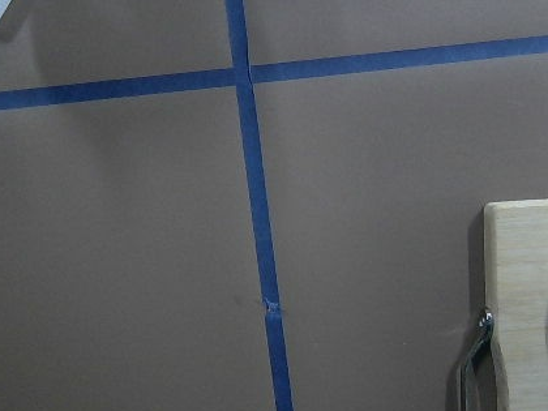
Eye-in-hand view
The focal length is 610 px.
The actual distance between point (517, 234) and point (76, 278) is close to 0.25 m.
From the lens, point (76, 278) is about 0.35 m away.
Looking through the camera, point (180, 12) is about 0.34 m away.
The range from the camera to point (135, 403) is 0.36 m.
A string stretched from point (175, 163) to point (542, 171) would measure 0.21 m.
